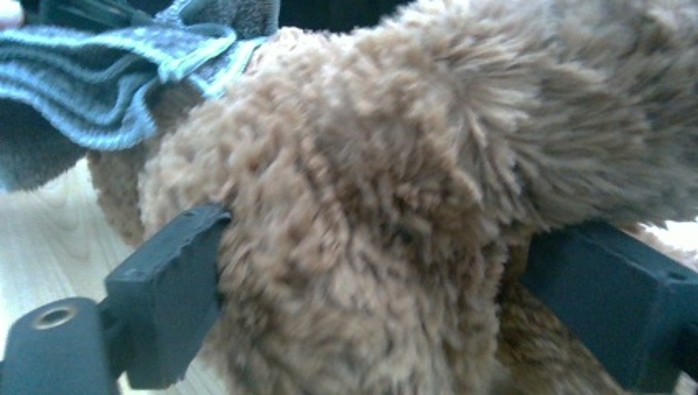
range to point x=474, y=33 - 7 cm
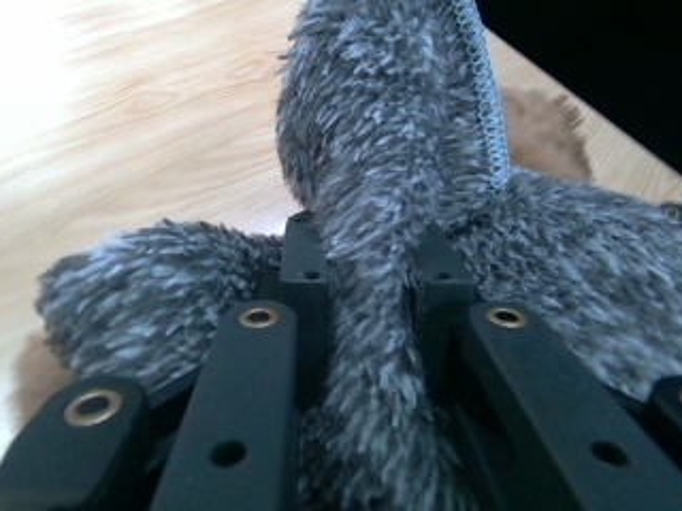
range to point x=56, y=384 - 18 cm
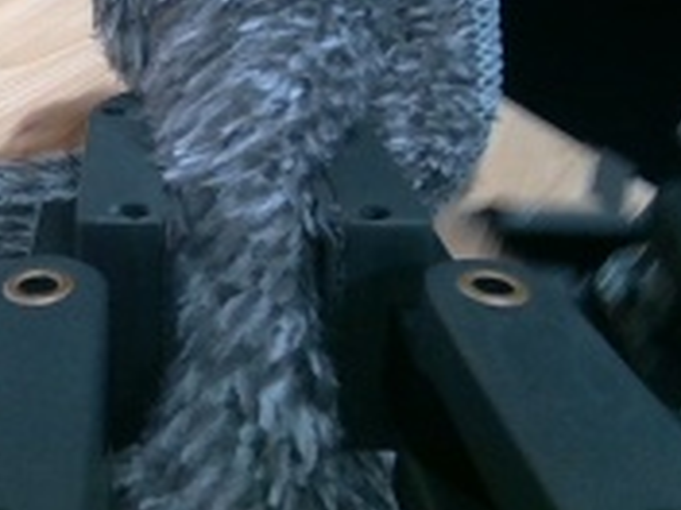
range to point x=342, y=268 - 9 cm
